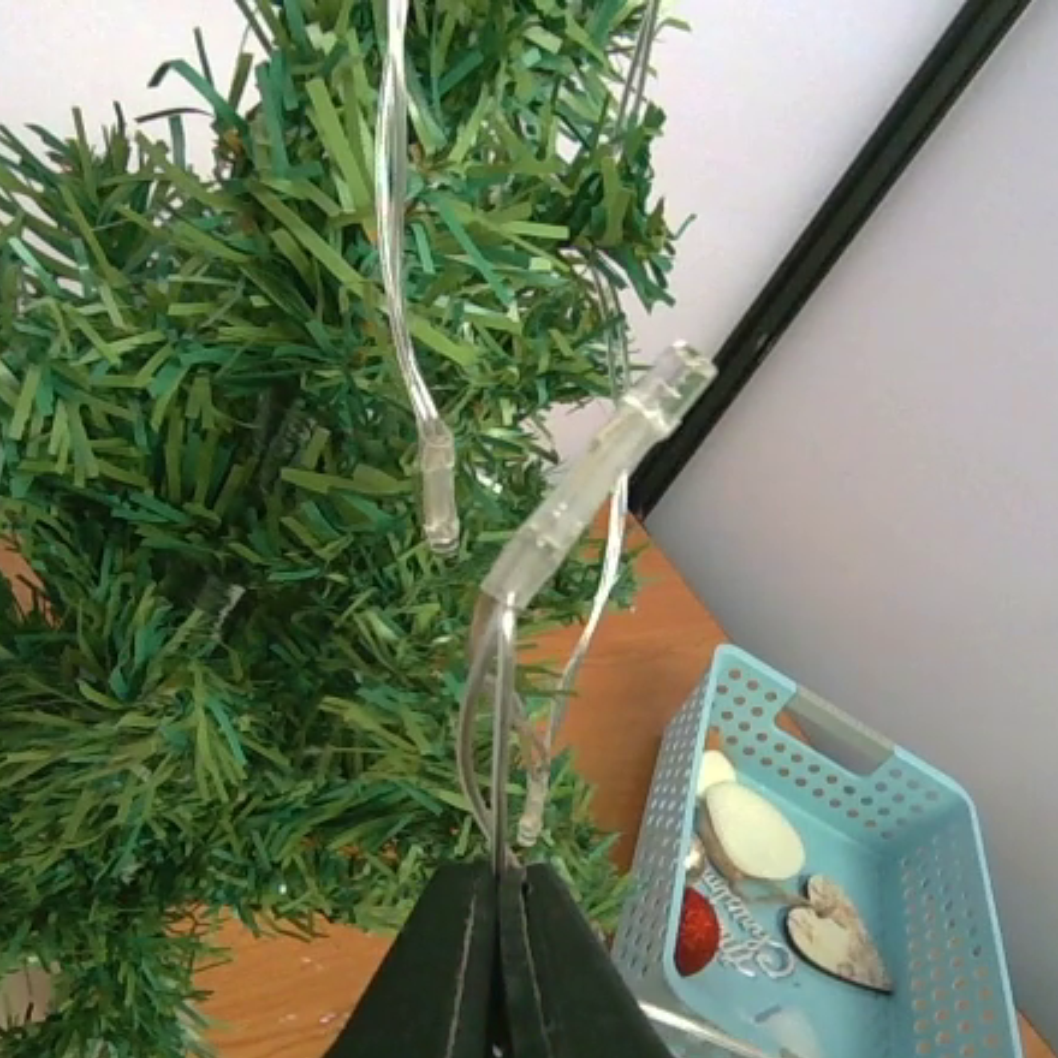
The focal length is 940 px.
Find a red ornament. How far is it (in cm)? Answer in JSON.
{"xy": [698, 936], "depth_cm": 50.0}
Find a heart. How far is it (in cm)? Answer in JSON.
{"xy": [825, 931], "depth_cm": 59.7}
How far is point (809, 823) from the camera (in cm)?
67.8
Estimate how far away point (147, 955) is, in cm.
25.1
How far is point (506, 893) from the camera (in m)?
0.085
